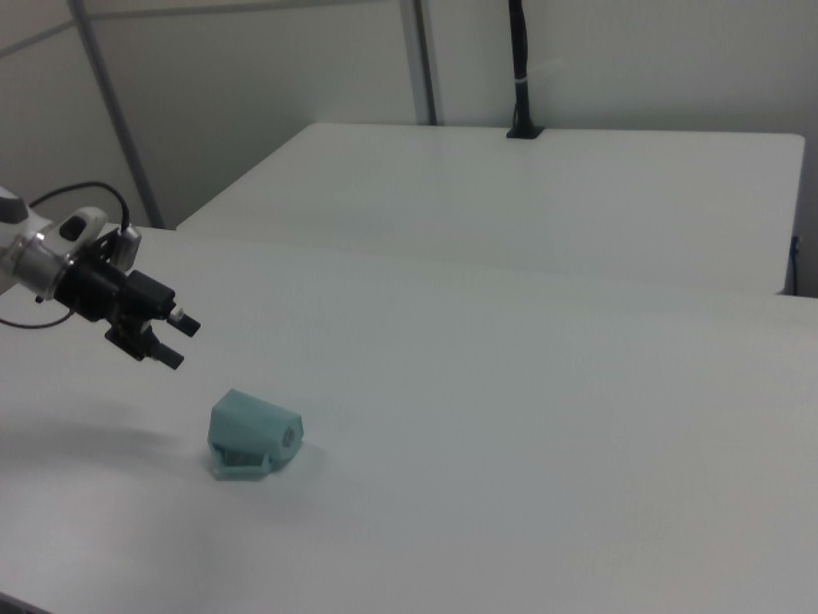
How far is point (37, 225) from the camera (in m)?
0.964
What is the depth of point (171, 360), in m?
1.045
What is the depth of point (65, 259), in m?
0.957
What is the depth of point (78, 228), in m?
0.958
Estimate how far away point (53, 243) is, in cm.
95.3
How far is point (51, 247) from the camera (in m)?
0.952
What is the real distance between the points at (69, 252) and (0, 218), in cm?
10.0
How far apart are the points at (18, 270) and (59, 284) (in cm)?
4.9
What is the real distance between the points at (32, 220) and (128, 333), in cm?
18.1
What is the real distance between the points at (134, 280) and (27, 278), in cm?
13.3
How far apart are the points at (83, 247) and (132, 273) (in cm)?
8.1
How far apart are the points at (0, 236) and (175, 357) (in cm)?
27.0
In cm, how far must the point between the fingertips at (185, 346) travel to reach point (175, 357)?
4.4
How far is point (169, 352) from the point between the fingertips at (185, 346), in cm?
4.7
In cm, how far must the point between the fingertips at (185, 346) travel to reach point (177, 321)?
5.6
